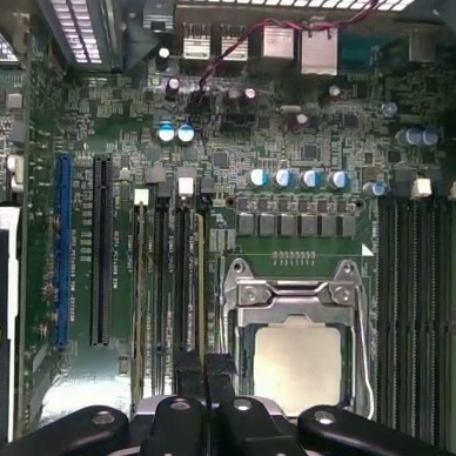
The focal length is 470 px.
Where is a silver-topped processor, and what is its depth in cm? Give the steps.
Position in the image: (297, 368)
Endpoints: (253, 366), (341, 366)
Apparent span = 341 − 253 = 88 px
Real span ≈ 4.4 cm
Distance from the camera = focal length × real span ÷ apparent span = 470 × 4.4 ÷ 88 = 23.5 cm
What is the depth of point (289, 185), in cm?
23.5
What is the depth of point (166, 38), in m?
0.222
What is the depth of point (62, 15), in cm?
16.3
